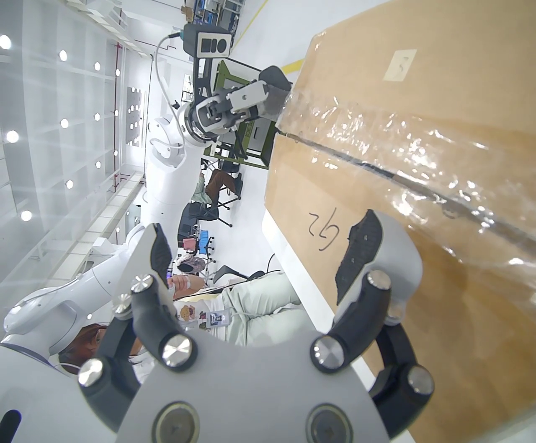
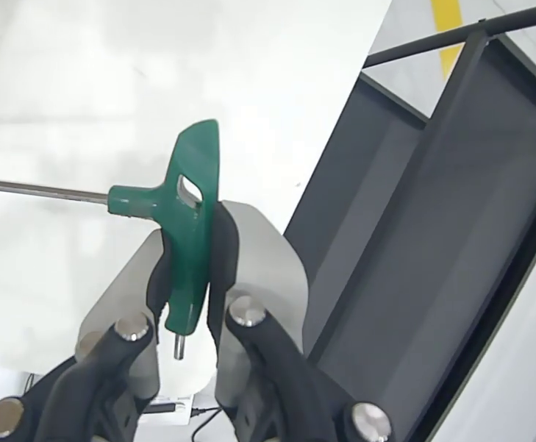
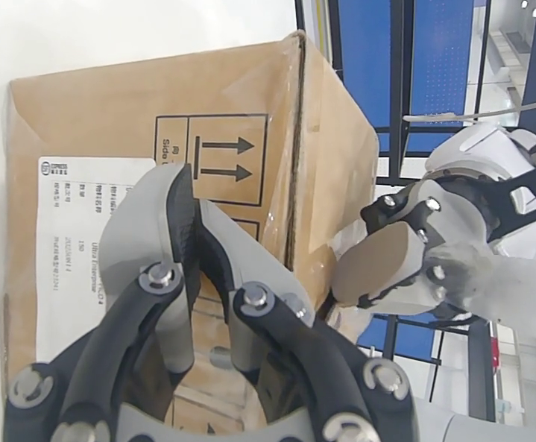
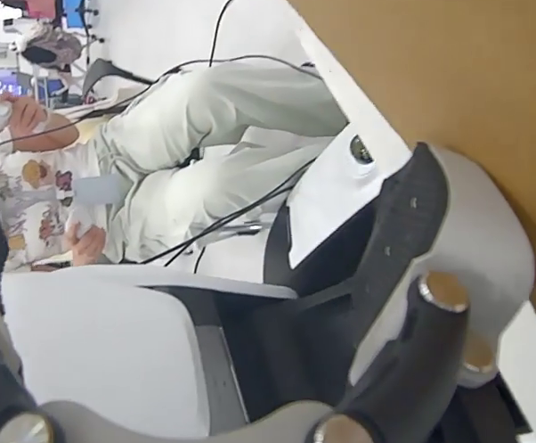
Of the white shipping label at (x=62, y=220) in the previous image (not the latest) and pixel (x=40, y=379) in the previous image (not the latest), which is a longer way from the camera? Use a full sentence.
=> Of the white shipping label at (x=62, y=220) in the previous image (not the latest) and pixel (x=40, y=379) in the previous image (not the latest), the more remote from the camera is the white shipping label at (x=62, y=220) in the previous image (not the latest).
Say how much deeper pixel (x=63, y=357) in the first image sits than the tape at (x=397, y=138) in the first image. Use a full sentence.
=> The distance from the camera to pixel (x=63, y=357) in the first image exceeds that to the tape at (x=397, y=138) in the first image by 39 centimeters.
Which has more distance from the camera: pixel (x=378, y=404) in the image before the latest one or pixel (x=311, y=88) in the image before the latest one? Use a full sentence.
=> Comparing pixel (x=378, y=404) in the image before the latest one and pixel (x=311, y=88) in the image before the latest one, the more distant object is pixel (x=311, y=88) in the image before the latest one.
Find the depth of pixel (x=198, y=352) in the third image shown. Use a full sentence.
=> Seen from the camera, pixel (x=198, y=352) in the third image shown lies at a depth of 14 centimeters.
